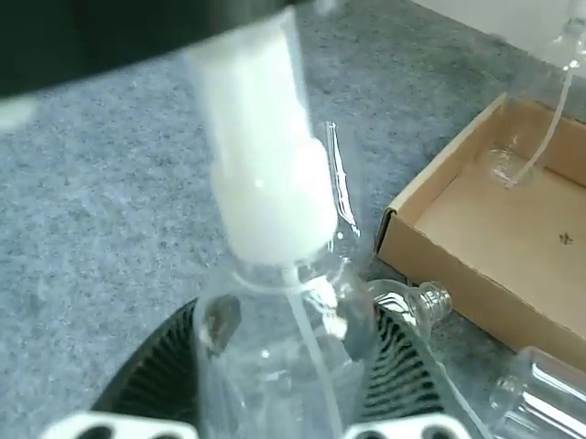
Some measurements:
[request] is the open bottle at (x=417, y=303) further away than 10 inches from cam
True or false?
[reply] False
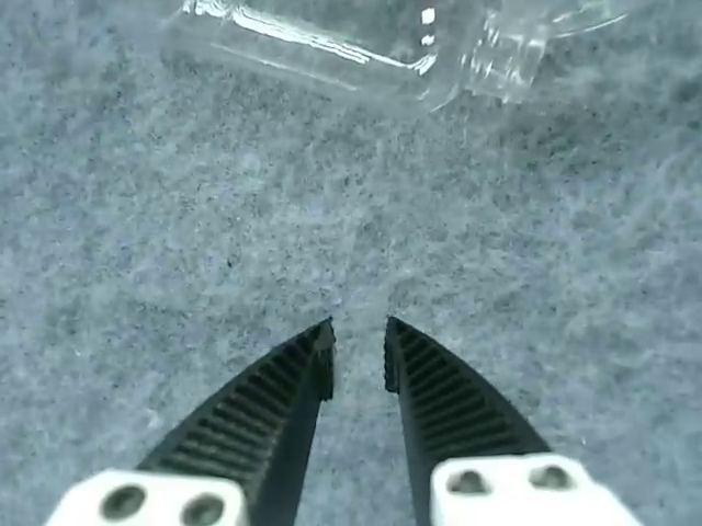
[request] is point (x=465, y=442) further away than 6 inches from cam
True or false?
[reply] False
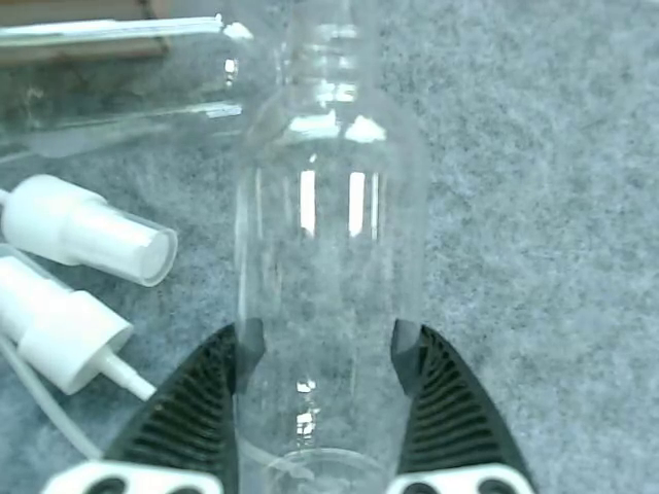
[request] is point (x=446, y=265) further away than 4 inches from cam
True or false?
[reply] True
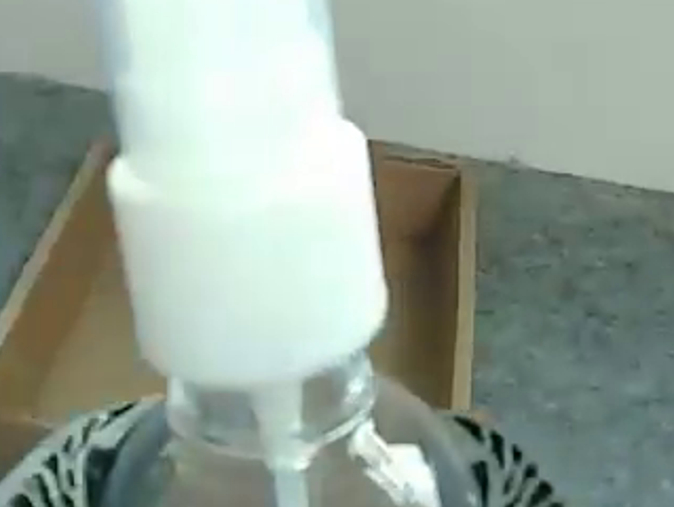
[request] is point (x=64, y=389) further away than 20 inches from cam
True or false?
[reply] False
